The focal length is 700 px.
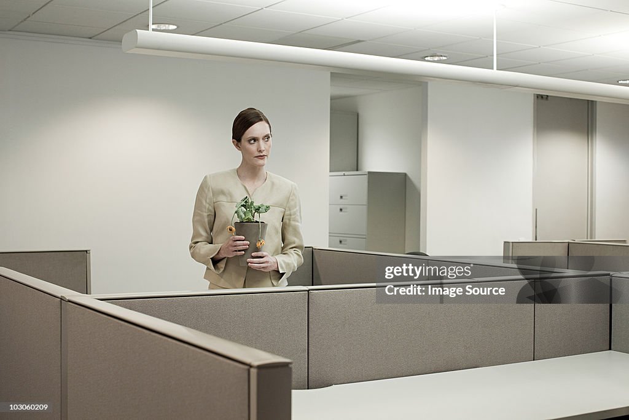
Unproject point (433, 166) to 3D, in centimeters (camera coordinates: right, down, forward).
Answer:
(120, -44, 711)

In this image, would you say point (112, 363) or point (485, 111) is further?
point (485, 111)

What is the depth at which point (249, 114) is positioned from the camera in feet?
8.34

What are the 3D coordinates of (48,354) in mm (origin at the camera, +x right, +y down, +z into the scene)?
(-582, 316, 1539)

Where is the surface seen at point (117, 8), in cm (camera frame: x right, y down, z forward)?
(-128, -131, 459)

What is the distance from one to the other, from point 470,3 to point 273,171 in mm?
2486

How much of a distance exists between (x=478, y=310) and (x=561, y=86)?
2126 millimetres

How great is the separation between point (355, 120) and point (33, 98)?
4328mm

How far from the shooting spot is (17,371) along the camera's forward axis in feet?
5.76

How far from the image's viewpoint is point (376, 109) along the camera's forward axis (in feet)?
28.0

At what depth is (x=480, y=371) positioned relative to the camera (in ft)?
7.20

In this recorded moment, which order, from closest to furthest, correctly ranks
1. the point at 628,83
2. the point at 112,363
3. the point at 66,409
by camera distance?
the point at 112,363
the point at 66,409
the point at 628,83

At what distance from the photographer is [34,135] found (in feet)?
17.8

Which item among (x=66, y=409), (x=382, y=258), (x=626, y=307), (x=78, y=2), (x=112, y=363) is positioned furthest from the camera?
(x=78, y=2)

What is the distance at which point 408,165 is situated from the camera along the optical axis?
803 cm

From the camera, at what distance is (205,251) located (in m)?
2.47

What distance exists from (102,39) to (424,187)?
3.38 metres

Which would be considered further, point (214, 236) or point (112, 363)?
point (214, 236)

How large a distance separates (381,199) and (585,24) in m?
3.43

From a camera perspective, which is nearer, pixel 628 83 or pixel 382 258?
pixel 382 258

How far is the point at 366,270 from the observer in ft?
12.0

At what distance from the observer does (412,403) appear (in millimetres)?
1798

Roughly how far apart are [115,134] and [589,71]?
435cm
